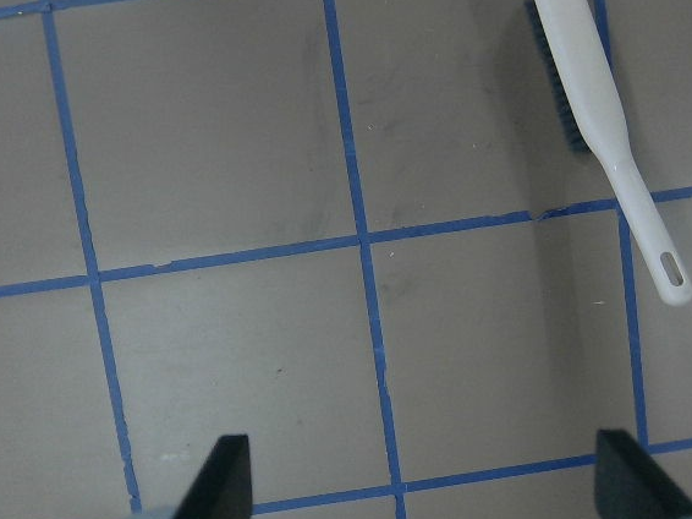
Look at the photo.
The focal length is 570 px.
[request] Before I pick it up, is the handle at (662, 257) wider than 3.6 cm?
[1] Yes
[2] No
[reply] 2
[request] How far is the handle at (662, 257) from me, looking through this camera?
[1] 43.8 cm
[2] 75.7 cm
[reply] 1
[request] what length is the handle at (662, 257)
[1] 12.0 cm
[2] 24.6 cm
[reply] 1
